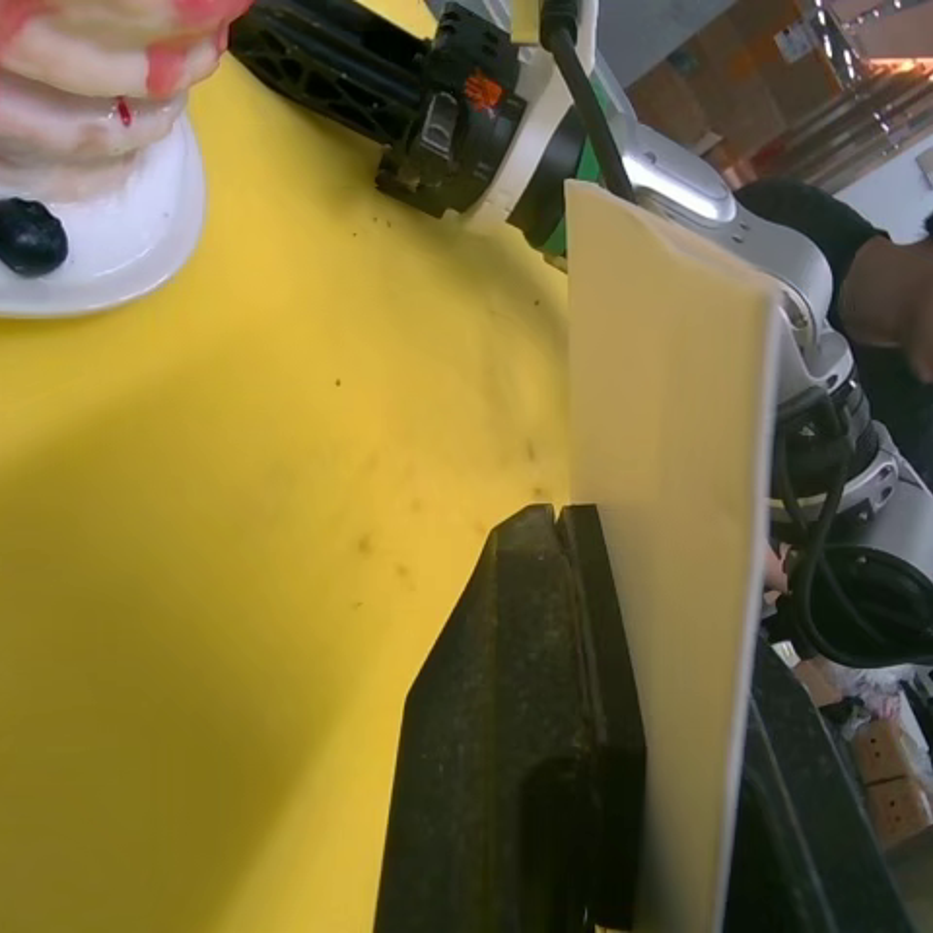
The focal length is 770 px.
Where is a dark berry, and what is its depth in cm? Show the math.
Position in the image: (28, 238)
Edges: (27, 201), (27, 276)
Apparent size = 276 - 201 = 75 px
Physical size ≈ 1.3 cm
Distance from the camera = focal length * physical size / apparent size = 770 * 1.3 / 75 = 13.3 cm
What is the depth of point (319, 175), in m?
0.250
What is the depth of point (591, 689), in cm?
6.1
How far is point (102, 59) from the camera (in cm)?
12.4
